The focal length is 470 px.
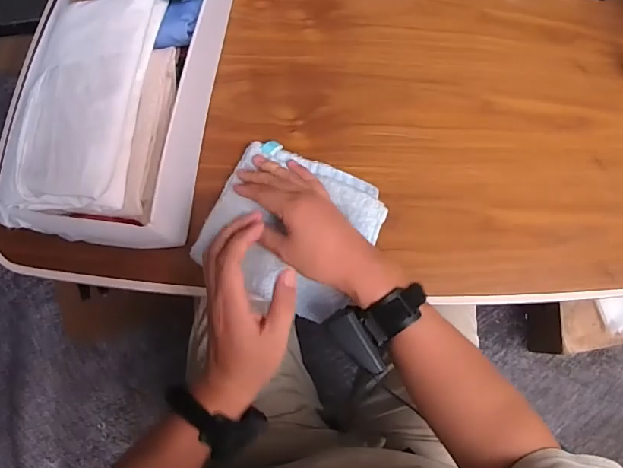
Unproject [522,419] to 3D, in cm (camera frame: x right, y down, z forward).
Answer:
(18.1, 17.4, 36.7)

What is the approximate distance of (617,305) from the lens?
1027 mm

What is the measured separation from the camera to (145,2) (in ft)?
1.438

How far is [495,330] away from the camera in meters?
1.208

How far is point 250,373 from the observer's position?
40.6 cm

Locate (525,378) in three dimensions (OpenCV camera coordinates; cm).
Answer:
(60.0, 43.6, 121.1)

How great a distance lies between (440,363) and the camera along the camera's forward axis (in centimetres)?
39.6

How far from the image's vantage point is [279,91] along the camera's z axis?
569 millimetres

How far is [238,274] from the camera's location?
390 millimetres

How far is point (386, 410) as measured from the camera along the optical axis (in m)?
0.610

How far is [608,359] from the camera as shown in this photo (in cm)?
121.1

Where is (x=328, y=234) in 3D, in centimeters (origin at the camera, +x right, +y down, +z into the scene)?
(1.6, 0.1, 44.1)

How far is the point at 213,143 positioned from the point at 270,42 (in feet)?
0.531

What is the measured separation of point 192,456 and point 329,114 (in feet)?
1.364
